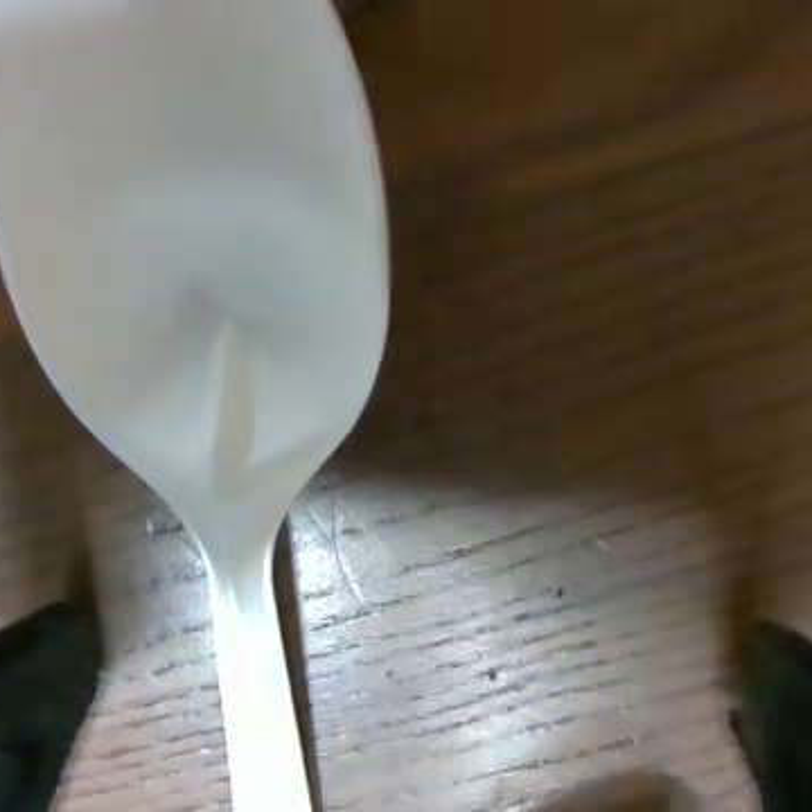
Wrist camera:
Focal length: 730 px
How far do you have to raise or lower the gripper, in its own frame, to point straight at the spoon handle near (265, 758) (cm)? down 1.5
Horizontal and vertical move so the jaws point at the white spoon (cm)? left 2.1 and up 6.4
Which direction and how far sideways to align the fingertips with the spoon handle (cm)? left 2.0
